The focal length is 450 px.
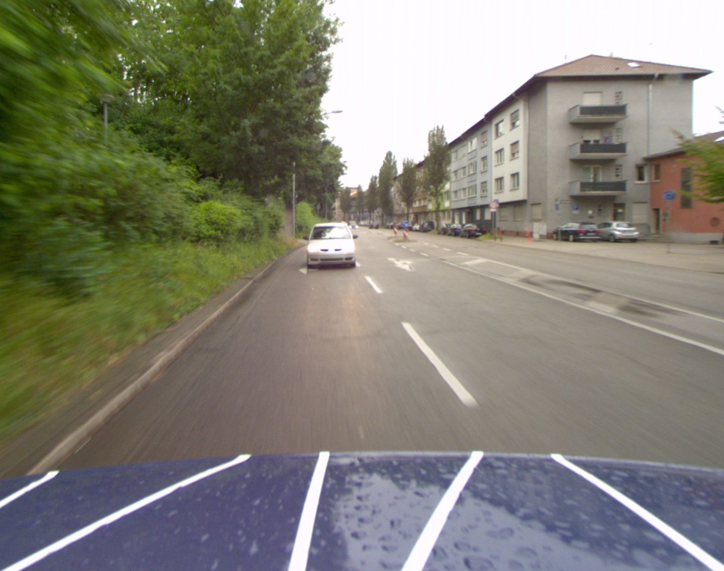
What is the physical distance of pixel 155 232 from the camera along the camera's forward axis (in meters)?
10.0

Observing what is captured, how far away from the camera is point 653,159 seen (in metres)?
36.6

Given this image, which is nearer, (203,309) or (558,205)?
(203,309)

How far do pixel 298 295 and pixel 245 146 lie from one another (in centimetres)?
1023

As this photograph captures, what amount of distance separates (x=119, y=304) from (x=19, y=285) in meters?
1.58

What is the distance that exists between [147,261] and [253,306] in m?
2.25

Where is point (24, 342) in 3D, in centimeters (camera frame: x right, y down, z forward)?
(-330, 55, 425)

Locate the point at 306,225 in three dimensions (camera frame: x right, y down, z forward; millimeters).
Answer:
(-5079, -5390, 39424)

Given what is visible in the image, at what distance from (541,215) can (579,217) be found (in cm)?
289

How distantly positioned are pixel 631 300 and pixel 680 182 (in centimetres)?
3120

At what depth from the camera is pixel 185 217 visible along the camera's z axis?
11.2 metres

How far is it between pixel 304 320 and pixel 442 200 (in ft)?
231

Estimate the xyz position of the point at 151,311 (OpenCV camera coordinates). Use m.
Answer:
(-3.04, 0.37, 6.36)

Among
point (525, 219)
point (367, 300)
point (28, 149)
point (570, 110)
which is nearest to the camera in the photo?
point (28, 149)

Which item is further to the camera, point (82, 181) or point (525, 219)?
point (525, 219)

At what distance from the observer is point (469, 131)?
5618 cm

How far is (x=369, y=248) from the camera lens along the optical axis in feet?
95.0

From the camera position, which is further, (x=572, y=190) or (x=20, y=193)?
(x=572, y=190)

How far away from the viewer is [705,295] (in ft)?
35.8

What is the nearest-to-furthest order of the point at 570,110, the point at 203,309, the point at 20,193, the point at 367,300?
1. the point at 20,193
2. the point at 203,309
3. the point at 367,300
4. the point at 570,110

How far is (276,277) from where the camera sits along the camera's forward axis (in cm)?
1379

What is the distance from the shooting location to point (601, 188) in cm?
3573

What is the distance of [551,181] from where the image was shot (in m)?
37.0
